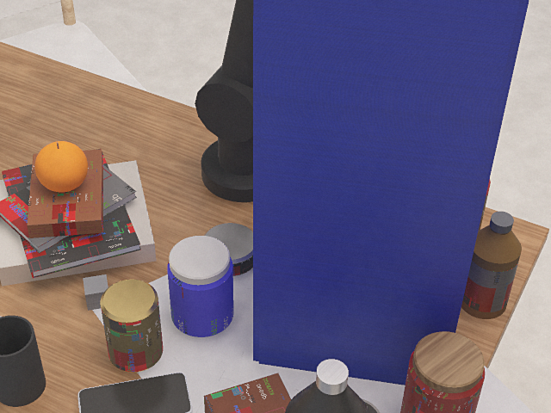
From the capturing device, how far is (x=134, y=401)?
4.117ft

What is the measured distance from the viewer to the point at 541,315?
2.262 m

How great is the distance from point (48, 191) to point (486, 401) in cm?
68.6

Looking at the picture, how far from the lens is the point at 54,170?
1.376 meters

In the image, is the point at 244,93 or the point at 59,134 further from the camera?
the point at 59,134

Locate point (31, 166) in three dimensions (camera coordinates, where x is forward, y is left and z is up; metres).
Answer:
(1.527, 0.383, 0.063)

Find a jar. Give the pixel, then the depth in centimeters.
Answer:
(201, 286), 127.3 centimeters

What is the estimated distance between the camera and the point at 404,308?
1190 millimetres

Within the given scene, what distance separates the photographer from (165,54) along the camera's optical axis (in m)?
3.019

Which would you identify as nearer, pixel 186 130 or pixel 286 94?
pixel 286 94

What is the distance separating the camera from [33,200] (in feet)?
4.629

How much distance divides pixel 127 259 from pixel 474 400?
0.560 metres

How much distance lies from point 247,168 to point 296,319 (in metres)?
0.366

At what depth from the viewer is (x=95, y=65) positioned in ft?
7.129

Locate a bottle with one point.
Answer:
(492, 268)

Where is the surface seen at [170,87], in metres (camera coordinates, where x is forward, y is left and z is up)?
(2.894, 0.311, 0.355)

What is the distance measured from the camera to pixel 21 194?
146.0 centimetres

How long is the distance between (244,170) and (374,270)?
438 mm

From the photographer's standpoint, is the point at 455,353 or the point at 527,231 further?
the point at 527,231
